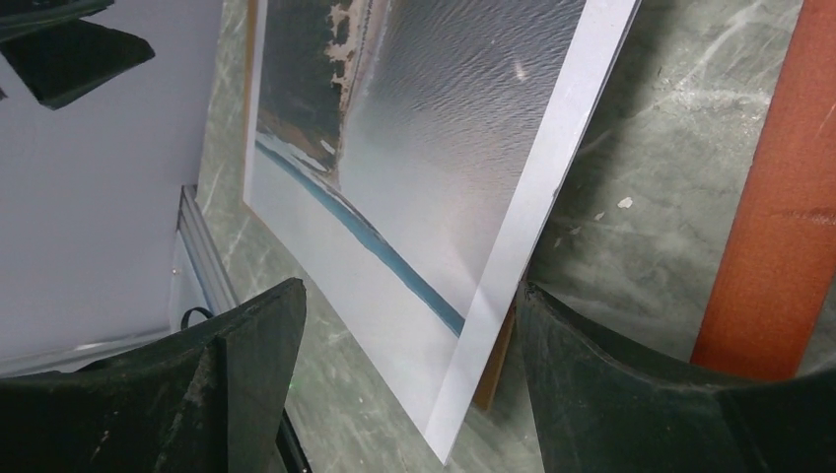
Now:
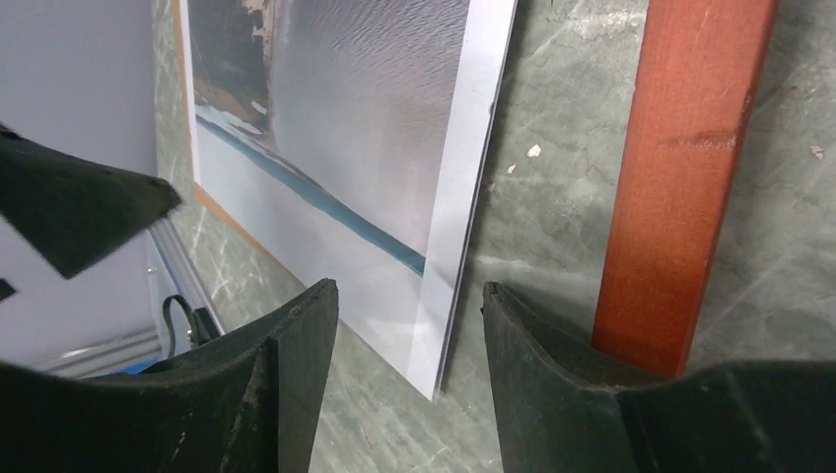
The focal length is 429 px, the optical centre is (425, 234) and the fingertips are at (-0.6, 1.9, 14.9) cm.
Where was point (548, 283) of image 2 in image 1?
[627, 325]
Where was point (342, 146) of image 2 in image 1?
[406, 197]
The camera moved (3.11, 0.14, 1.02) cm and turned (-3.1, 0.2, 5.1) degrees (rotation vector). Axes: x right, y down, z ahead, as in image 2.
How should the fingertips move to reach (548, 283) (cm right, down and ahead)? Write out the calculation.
Same point in image 1: (627, 325)
Lens distortion: small
Corrected for the turn = (627, 325) rotated by (3.1, -0.2, -5.1) degrees = (630, 283)
Parallax in x = 630 - 548 = 82 px
Pixels from centre = 630 - 425 = 205 px
Depth = (focal length * move right - pixels from centre * move ahead) / parallax = (429 * 3.11 - 205 * 1.02) / 82 = (1334.19 - 209.1) / 82 = 1125.09 / 82 = 13.7 cm
Right of the camera = (x - centre x) * depth / focal length = (548 - 425) * 13.7 / 429 = 3.9 cm
Down from the camera = (y - centre y) * depth / focal length = (283 - 234) * 13.7 / 429 = 1.6 cm
Offset = (right, down, depth) - fingertips = (3.9, 1.6, 13.7) - (-0.6, 1.9, 14.9) = (4.5, -0.3, -1.2) cm
Between the fingers? maybe
